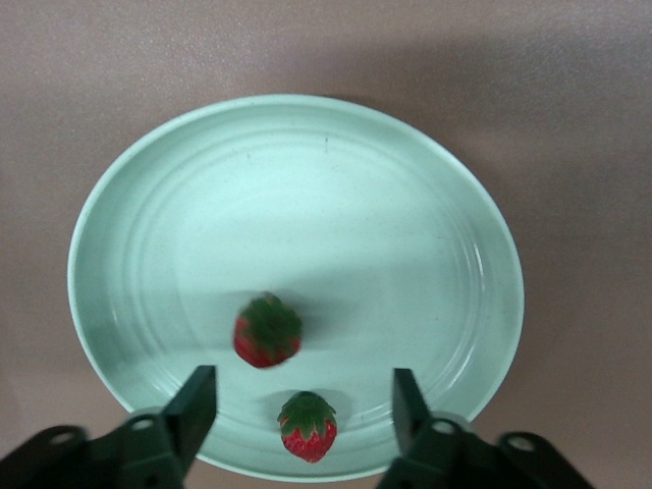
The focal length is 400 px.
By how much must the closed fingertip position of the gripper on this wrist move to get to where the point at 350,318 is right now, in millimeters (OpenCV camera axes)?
(21, -27, 34)

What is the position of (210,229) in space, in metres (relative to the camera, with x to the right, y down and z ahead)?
(-0.055, -0.009, 0.182)

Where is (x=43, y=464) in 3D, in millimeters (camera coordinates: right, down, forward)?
(-68, 51, 93)

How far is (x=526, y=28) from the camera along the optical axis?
148 millimetres

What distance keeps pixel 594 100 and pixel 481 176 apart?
0.168 ft

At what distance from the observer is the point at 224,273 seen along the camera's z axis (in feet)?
0.625

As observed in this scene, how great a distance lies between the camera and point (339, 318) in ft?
0.652

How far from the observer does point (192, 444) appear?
0.128m

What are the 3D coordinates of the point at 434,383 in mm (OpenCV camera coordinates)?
(55, 70, 205)

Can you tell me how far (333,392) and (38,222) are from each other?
171 mm

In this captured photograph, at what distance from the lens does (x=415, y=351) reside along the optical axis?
0.204 meters

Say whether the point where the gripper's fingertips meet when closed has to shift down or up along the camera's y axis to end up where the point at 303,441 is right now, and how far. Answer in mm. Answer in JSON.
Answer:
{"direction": "down", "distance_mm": 35}

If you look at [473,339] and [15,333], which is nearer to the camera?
[473,339]

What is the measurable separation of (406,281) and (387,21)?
4.35 inches

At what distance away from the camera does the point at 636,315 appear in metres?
0.197

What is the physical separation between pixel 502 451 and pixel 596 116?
138 millimetres

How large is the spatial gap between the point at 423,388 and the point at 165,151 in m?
0.168

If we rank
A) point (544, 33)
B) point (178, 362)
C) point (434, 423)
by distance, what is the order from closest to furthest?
point (434, 423)
point (544, 33)
point (178, 362)

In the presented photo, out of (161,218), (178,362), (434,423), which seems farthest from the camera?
(178,362)

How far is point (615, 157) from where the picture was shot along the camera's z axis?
16.6 centimetres

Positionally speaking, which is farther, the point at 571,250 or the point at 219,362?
the point at 219,362

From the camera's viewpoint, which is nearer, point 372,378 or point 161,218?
point 161,218

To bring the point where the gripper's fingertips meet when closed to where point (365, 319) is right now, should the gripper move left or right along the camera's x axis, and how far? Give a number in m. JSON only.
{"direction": "right", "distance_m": 0.028}

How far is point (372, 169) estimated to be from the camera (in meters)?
0.166

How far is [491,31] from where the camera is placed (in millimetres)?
149

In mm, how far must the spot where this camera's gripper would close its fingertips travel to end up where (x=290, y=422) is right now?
49

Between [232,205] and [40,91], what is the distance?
9.1cm
